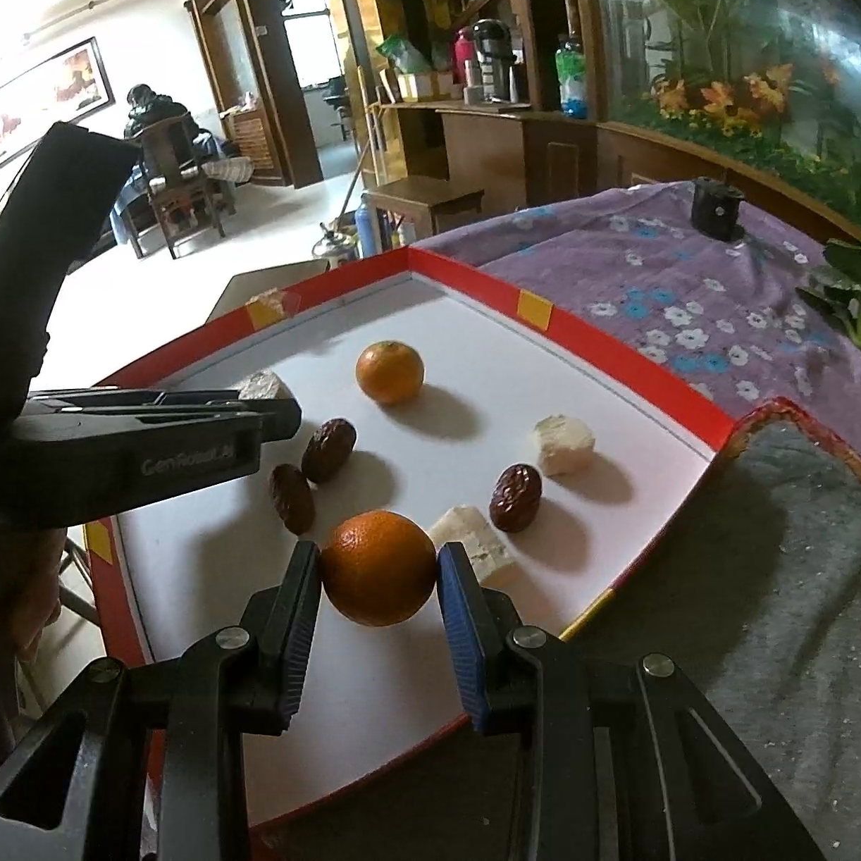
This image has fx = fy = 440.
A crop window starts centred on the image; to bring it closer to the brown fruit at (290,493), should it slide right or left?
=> left
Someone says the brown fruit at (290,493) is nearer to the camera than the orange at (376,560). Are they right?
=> no
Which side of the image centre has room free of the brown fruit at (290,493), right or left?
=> right
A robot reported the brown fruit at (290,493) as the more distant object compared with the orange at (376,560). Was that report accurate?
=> yes
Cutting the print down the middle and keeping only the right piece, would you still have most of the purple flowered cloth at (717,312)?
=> yes
